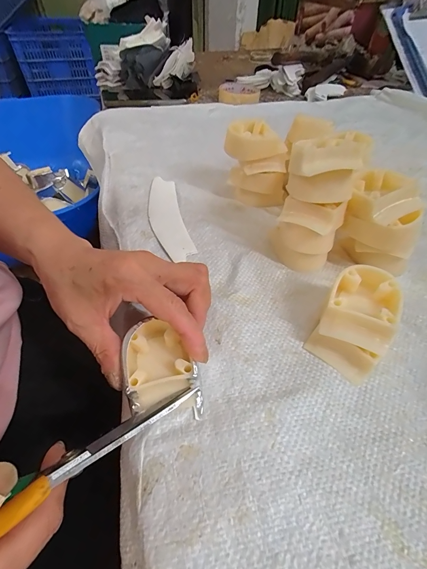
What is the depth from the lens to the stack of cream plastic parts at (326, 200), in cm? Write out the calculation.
Edge pixels: (334, 131), (300, 271)
True size across the line of sight ≈ 12.5 cm
Apparent size = sqrt((334 - 300)^2 + (271 - 131)^2) = 144 px
Focal length ≈ 290 px
Depth = focal length * true size / apparent size = 290 * 12.5 / 144 = 25.2 cm
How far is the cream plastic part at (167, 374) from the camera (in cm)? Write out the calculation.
Edge pixels: (148, 317), (148, 409)
True size across the line of sight ≈ 6.0 cm
Apparent size = 409 - 317 = 92 px
Depth = focal length * true size / apparent size = 290 * 6.0 / 92 = 18.9 cm
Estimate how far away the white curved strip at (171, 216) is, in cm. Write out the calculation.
Edge pixels: (155, 177), (183, 262)
True size across the line of sight ≈ 9.9 cm
Apparent size = sqrt((183 - 155)^2 + (262 - 177)^2) = 89 px
Depth = focal length * true size / apparent size = 290 * 9.9 / 89 = 32.3 cm
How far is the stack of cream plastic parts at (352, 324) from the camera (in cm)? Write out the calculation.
Edge pixels: (382, 270), (334, 368)
True size across the line of sight ≈ 8.1 cm
Apparent size = sqrt((382 - 334)^2 + (368 - 270)^2) = 109 px
Depth = focal length * true size / apparent size = 290 * 8.1 / 109 = 21.6 cm
